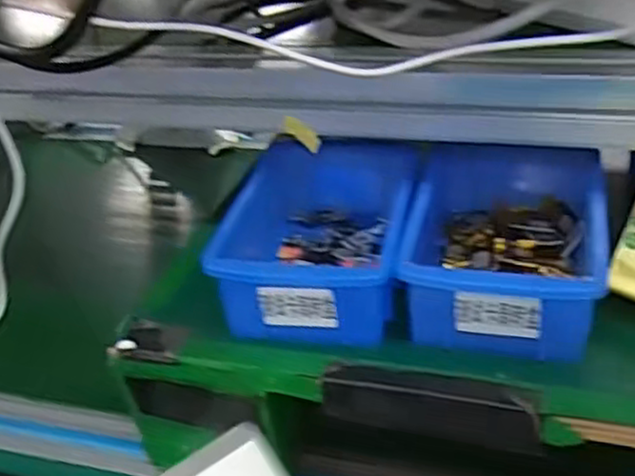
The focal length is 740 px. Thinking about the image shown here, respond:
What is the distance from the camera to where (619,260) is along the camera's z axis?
41.2 cm

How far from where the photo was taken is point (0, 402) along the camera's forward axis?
64.4 cm

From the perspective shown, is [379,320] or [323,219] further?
[323,219]

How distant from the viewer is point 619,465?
1.448ft

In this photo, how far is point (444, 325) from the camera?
369 mm

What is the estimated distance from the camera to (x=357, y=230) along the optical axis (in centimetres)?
46.9

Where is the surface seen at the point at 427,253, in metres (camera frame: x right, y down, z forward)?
(0.067, 0.010, 0.447)

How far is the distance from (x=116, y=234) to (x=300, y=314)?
2.502 ft

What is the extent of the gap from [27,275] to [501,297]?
0.79 m

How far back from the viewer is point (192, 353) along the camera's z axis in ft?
1.30

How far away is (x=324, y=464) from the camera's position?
46.9 centimetres

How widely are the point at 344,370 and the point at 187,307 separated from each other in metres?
0.10

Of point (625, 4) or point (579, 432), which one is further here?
point (625, 4)

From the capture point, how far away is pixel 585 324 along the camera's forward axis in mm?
357

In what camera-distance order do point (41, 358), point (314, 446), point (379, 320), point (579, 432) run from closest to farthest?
point (579, 432) < point (379, 320) < point (314, 446) < point (41, 358)

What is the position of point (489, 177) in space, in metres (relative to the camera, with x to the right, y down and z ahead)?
(0.111, -0.039, 0.474)

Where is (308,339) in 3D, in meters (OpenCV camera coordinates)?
(-0.005, 0.054, 0.391)

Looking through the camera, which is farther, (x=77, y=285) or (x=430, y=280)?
(x=77, y=285)

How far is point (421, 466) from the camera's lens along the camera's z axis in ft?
1.58

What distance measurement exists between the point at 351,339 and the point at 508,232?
12.2 centimetres

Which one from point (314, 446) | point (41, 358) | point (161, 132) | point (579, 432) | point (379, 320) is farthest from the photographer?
point (41, 358)

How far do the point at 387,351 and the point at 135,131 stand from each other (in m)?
0.58

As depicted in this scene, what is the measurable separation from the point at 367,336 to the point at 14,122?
2.171 feet
